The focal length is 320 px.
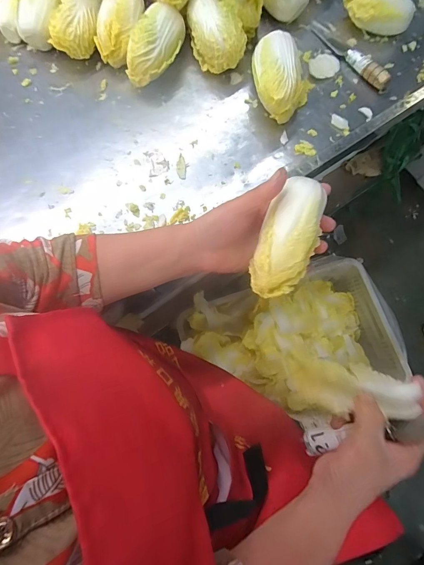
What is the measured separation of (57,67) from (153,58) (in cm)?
20.4

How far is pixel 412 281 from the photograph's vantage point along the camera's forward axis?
131.0 cm

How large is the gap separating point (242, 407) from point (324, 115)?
0.538 meters

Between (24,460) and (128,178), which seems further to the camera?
(128,178)

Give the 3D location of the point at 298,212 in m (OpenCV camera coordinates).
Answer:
(0.080, -0.065, 0.299)

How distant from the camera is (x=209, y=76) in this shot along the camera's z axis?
0.585m

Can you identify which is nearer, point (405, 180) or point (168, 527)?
point (168, 527)

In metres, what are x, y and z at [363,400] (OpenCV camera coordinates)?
(0.139, 0.108, 0.295)

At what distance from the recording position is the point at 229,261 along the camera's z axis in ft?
1.111

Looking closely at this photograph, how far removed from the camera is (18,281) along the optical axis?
0.985 ft

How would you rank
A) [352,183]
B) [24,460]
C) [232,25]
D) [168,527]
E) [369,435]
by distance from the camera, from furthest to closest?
1. [352,183]
2. [232,25]
3. [369,435]
4. [168,527]
5. [24,460]

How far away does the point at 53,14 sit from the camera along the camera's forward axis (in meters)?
0.538

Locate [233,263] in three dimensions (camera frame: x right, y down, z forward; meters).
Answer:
(0.023, -0.020, 0.340)

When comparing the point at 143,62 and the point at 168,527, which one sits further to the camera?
the point at 143,62

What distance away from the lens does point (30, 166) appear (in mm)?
546

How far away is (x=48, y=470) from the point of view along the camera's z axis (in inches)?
7.04

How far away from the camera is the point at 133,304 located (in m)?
1.033

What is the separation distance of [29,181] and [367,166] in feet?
3.487

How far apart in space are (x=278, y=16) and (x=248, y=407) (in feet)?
2.345

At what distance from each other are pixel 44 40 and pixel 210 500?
0.770 meters

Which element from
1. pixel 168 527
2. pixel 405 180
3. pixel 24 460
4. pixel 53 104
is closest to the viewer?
pixel 24 460

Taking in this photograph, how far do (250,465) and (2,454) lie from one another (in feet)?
1.229

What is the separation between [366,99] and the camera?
56.8cm
